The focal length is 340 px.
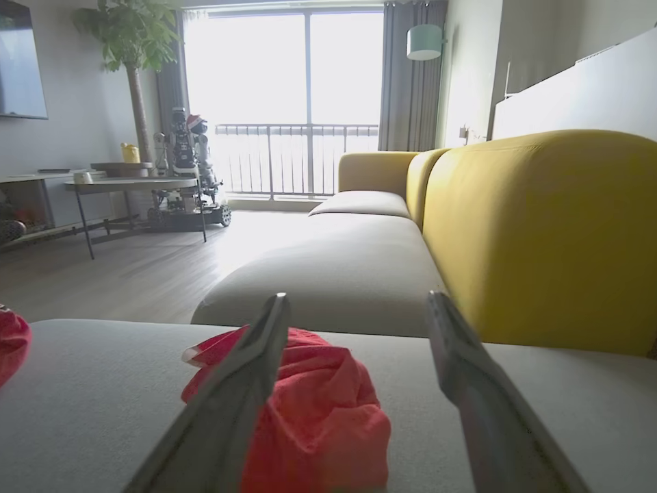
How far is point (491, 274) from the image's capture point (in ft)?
1.820

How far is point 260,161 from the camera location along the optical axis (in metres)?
3.759

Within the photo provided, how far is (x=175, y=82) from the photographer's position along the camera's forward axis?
354.2 cm

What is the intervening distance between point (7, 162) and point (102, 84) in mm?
1078

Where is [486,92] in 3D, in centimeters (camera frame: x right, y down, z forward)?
(77.9, -75.6, 161.5)

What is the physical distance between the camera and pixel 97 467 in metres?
0.280

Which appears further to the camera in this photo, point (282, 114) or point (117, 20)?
point (282, 114)

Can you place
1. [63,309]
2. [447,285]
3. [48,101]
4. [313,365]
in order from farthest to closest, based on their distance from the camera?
[48,101] > [63,309] > [447,285] > [313,365]

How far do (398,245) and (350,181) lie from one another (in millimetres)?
1755

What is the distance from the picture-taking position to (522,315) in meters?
0.531

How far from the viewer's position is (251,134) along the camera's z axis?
3702 millimetres

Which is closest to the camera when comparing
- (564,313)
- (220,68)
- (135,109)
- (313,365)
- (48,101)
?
(313,365)

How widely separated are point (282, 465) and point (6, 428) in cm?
30.3

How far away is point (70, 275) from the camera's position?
189.2 centimetres

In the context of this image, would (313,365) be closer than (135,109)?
Yes

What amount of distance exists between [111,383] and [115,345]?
0.101 meters

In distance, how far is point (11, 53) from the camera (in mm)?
2180

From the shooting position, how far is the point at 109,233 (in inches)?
108.79

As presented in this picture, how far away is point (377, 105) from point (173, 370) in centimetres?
343.4

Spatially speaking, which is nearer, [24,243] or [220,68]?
[24,243]

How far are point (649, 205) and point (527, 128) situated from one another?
0.861 metres

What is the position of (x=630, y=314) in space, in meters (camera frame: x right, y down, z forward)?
(0.457, 0.103, 0.477)

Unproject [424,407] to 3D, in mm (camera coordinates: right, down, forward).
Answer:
(96, 161, 333)
